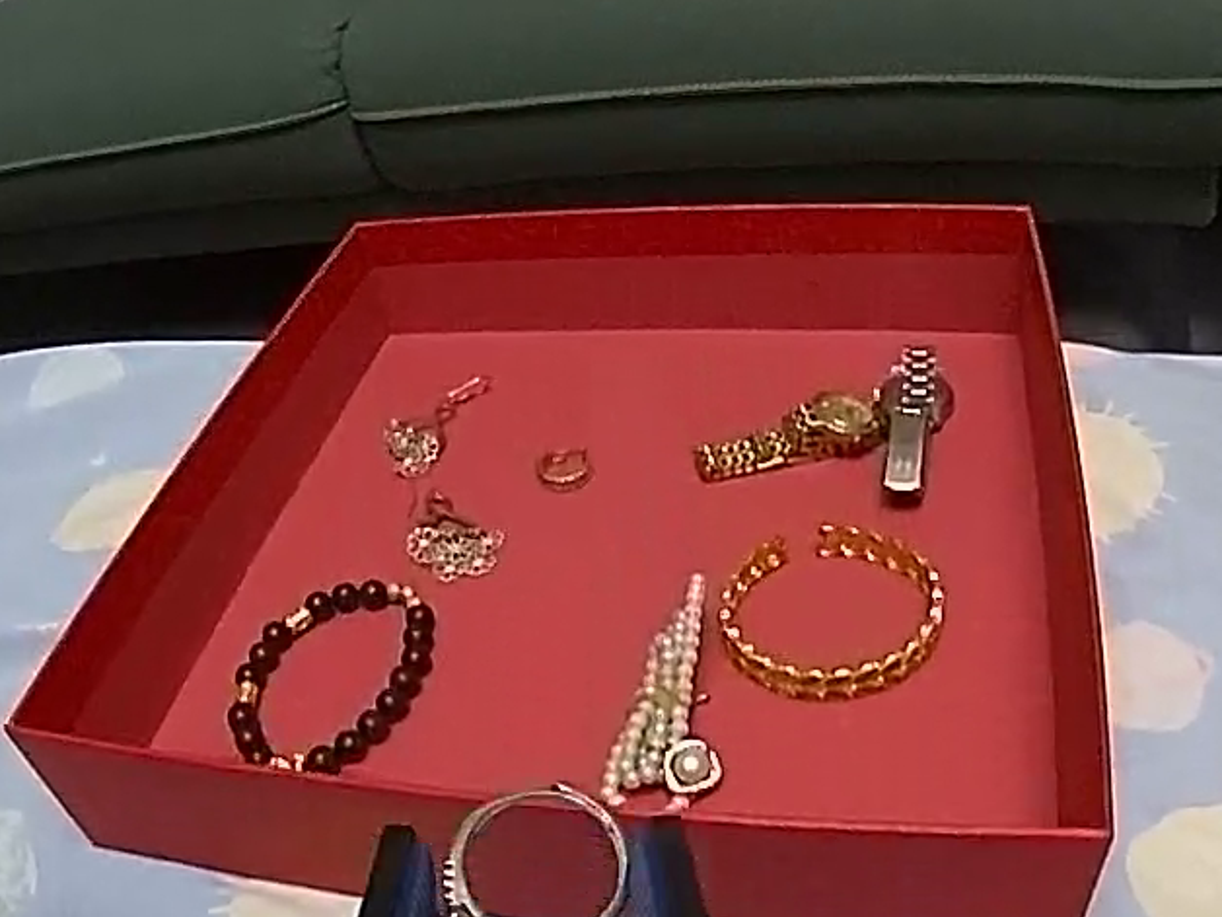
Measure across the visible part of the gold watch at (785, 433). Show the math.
Actual span: about 5.8 cm
Edges: (694, 450), (880, 416)
Apparent span = sqrt((880 - 694)^2 + (450 - 416)^2) = 189 px
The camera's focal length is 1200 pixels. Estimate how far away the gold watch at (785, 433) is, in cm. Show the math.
Distance = focal length * actual span / apparent span = 1200 * 5.8 / 189 = 36.8 cm
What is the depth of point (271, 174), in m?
0.983
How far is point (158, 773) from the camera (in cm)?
25.3
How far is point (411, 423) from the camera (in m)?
0.407
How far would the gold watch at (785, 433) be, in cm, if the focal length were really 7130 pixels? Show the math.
Distance = focal length * actual span / apparent span = 7130 * 5.8 / 189 = 218.8 cm
